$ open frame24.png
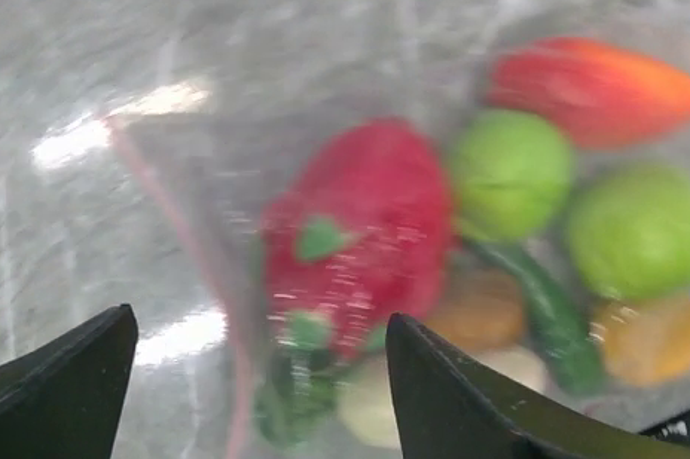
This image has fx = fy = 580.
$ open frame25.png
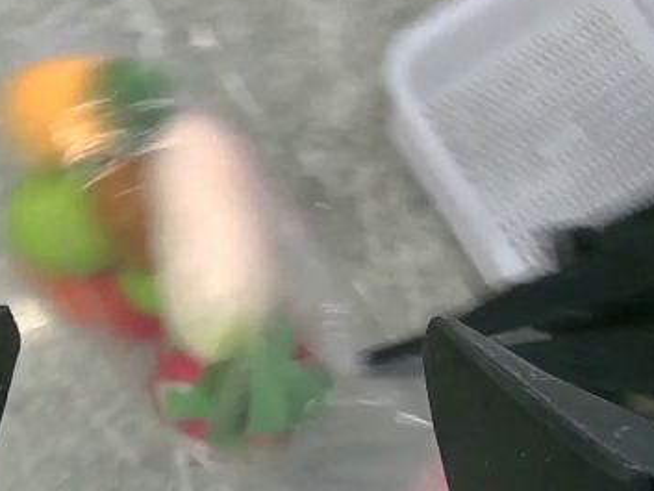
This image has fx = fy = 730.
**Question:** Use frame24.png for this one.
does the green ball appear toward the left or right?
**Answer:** right

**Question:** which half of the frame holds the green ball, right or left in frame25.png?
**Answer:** left

